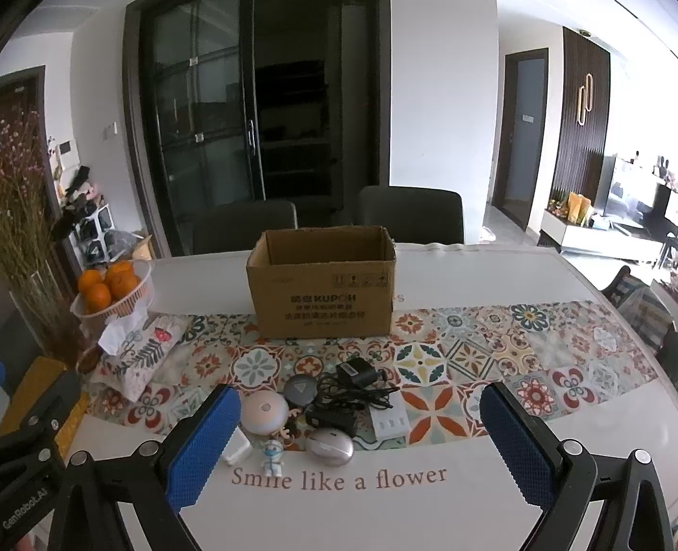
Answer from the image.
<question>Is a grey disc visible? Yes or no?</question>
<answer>yes</answer>
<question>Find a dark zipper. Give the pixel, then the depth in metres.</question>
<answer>The camera can't see the dark zipper from here.</answer>
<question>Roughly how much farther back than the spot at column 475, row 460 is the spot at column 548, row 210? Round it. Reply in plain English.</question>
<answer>Depth-wise, the spot at column 548, row 210 exceeds the spot at column 475, row 460 by 1.92m.</answer>
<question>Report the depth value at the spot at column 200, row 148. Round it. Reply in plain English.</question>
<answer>The distance from the camera to the spot at column 200, row 148 is 1.52m.</answer>
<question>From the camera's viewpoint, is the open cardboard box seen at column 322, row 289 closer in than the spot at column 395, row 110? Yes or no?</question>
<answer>yes</answer>
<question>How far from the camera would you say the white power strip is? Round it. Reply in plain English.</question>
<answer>From the viewpoint of this photo, the white power strip is 0.34m away.</answer>
